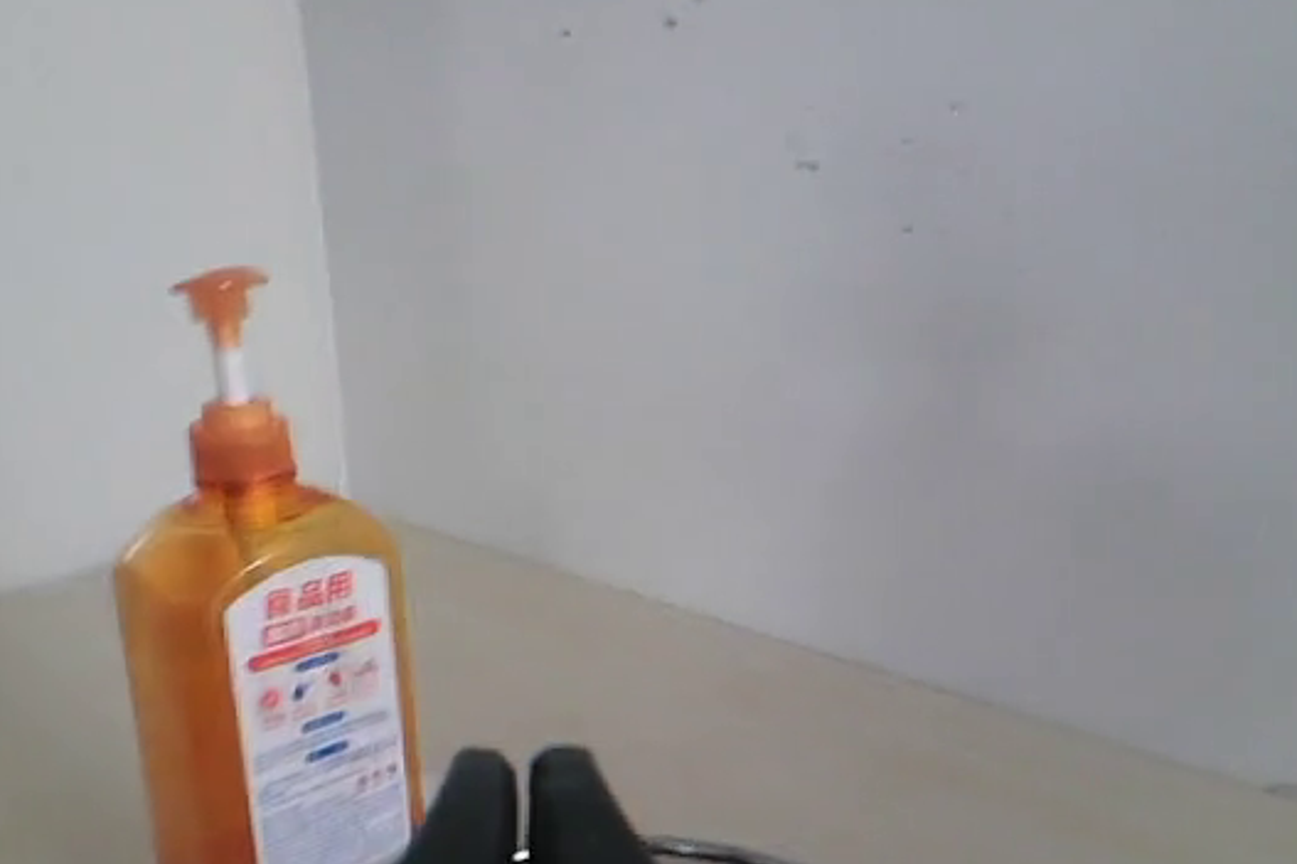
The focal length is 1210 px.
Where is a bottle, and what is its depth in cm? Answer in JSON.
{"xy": [262, 601], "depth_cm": 40.9}
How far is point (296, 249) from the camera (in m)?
1.09
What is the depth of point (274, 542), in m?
0.41
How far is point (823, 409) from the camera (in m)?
0.77
